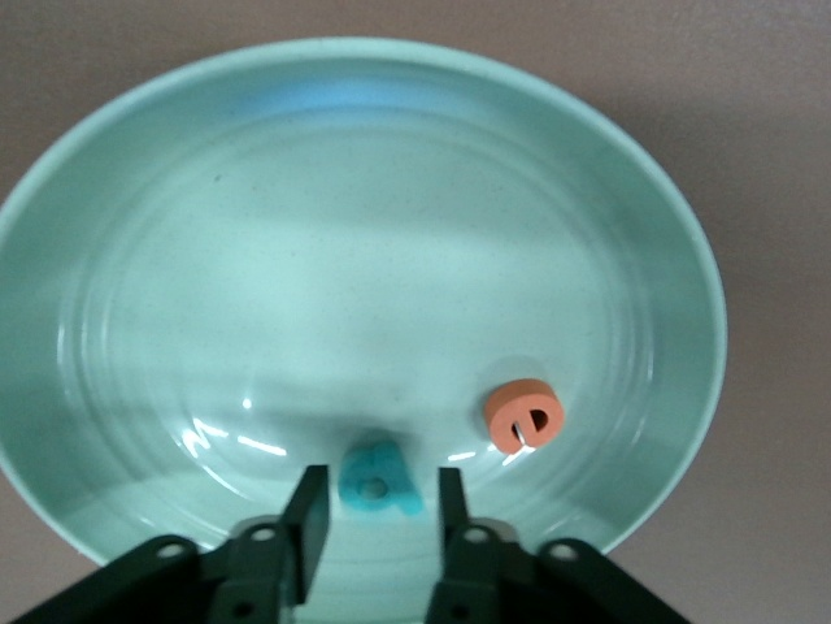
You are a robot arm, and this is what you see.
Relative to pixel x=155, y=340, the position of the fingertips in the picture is lower.
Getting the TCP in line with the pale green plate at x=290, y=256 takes 0.02 m to the left and 0.08 m up.
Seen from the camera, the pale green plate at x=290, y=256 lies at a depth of 0.14 m.
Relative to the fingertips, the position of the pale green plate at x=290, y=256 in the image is higher.
